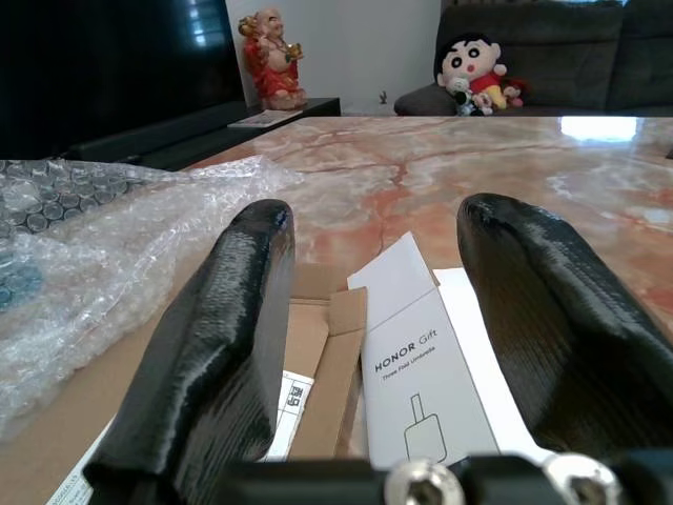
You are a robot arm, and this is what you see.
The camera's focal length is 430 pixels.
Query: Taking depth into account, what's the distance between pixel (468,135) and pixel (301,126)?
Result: 33.3 cm
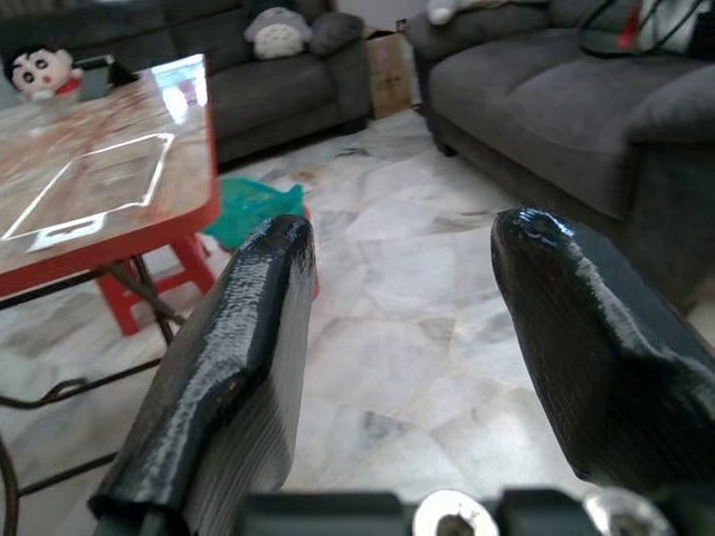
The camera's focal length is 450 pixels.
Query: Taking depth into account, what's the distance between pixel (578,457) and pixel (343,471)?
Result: 94.1 cm
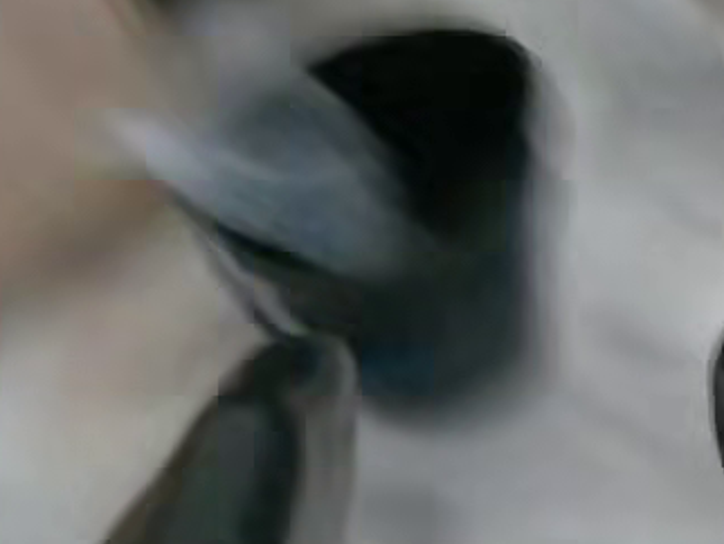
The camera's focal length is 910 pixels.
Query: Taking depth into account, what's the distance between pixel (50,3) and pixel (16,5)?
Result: 3.0 cm
